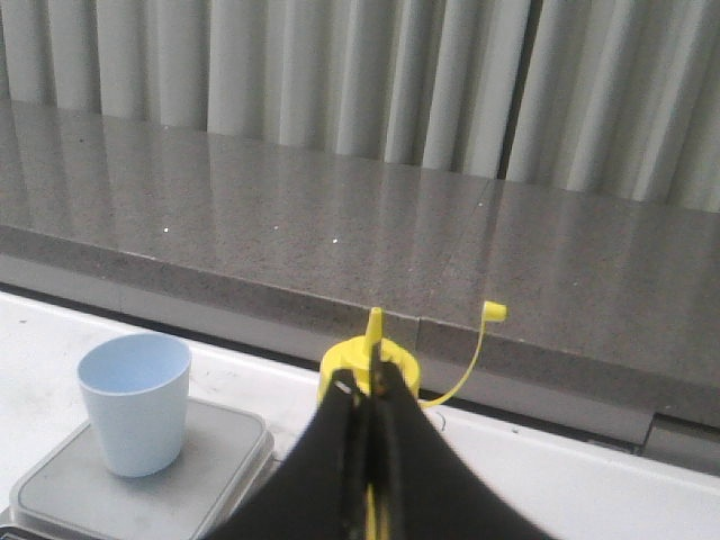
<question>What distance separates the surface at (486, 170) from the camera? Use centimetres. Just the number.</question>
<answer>110.8</answer>
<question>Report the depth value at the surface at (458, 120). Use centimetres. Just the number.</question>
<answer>108.0</answer>
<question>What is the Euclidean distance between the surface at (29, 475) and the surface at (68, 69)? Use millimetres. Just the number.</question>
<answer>1103</answer>
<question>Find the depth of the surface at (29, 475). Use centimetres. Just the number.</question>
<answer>40.2</answer>
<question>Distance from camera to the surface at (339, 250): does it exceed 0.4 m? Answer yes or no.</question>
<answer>Yes.</answer>
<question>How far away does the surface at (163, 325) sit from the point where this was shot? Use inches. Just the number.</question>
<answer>26.1</answer>
